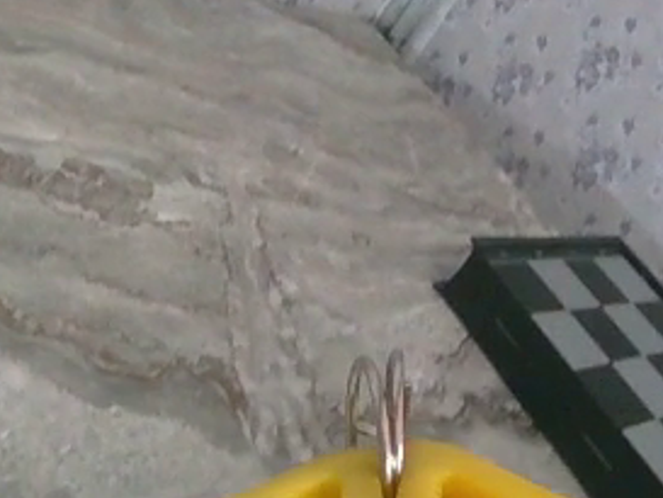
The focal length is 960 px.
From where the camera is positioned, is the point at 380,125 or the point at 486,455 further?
the point at 380,125

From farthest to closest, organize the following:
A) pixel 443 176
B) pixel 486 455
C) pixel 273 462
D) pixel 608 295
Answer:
pixel 443 176 → pixel 608 295 → pixel 486 455 → pixel 273 462

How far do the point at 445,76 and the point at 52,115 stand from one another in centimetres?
50.7

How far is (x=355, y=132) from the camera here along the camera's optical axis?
2.264 ft

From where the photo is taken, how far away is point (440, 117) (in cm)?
80.0

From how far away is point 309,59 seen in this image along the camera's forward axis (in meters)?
0.739

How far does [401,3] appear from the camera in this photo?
926mm

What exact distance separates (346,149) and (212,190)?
0.153m

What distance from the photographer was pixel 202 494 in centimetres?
38.3

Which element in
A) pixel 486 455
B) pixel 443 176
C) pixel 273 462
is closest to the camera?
pixel 273 462

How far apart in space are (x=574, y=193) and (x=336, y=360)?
423 millimetres

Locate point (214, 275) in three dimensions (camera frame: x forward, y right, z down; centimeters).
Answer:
(48.5, -5.8, 1.3)

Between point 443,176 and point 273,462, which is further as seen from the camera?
point 443,176

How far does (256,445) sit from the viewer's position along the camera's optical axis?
0.416m

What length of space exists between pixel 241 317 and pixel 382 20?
1.779 ft

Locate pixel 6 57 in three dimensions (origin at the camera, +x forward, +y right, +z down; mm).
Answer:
(522, -179, -106)

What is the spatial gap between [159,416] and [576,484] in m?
0.240

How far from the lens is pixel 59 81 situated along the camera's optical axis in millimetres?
534

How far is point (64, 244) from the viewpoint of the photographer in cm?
44.1

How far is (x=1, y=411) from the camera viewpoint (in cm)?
36.0

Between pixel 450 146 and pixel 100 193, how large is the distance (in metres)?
0.357

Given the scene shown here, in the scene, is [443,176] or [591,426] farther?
[443,176]

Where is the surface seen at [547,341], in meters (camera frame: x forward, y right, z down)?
(0.531, 0.120, 0.050)
